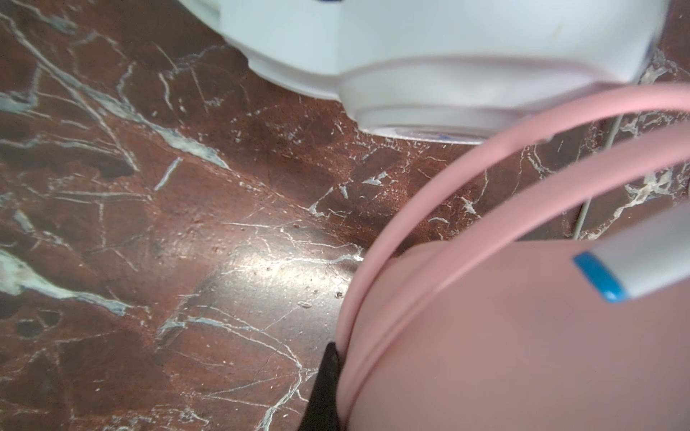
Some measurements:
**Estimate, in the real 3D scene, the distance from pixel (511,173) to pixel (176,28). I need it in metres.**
about 0.221 m

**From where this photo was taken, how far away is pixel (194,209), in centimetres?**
about 13.8 cm

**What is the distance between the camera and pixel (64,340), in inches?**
about 5.7 in

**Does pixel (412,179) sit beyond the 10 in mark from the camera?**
no

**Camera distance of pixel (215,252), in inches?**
about 5.8 in

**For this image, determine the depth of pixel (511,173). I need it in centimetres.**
about 18.2 cm

